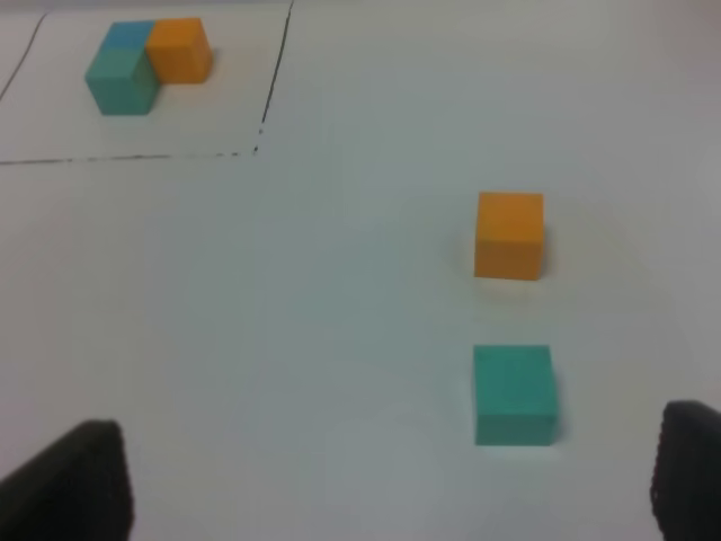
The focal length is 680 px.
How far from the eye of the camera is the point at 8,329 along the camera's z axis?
0.437m

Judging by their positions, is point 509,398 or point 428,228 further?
point 428,228

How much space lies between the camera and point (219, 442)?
1.243 ft

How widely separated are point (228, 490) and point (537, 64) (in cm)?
42.4

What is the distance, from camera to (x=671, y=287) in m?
0.427

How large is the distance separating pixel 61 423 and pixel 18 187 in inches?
8.50

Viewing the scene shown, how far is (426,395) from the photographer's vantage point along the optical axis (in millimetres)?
389

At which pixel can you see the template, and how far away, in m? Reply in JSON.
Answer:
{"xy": [225, 124], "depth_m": 0.556}

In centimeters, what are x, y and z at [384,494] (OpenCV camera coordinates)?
(1.1, 11.5, 35.5)

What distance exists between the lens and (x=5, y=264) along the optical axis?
47.2cm

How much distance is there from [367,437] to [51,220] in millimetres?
287

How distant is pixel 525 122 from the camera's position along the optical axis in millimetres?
536

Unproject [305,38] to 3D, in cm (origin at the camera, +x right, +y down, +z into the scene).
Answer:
(-5.2, -21.2, 62.8)

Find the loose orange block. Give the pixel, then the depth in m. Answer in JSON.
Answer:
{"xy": [509, 233], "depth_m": 0.415}

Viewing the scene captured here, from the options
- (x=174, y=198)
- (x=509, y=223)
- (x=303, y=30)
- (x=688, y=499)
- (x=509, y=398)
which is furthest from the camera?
(x=303, y=30)

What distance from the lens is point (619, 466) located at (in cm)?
35.7

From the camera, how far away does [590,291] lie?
42.9cm

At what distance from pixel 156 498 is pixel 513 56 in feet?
1.467

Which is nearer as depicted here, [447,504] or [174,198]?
[447,504]
